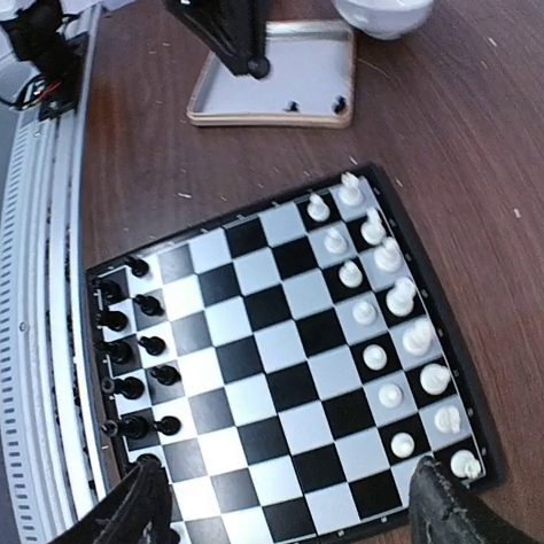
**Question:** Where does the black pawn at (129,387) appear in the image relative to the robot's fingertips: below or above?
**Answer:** Above

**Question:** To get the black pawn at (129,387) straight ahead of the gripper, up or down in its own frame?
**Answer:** down

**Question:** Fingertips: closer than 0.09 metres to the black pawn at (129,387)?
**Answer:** No

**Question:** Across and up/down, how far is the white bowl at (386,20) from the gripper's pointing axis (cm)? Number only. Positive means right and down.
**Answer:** (+11.0, -19.6)

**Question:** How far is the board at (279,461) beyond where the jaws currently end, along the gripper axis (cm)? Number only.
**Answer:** 11.8

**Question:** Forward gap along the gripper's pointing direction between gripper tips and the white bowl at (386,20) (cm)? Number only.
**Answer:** 36.6

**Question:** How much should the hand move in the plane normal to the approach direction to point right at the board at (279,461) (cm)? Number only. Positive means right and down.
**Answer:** (-0.3, +13.9)

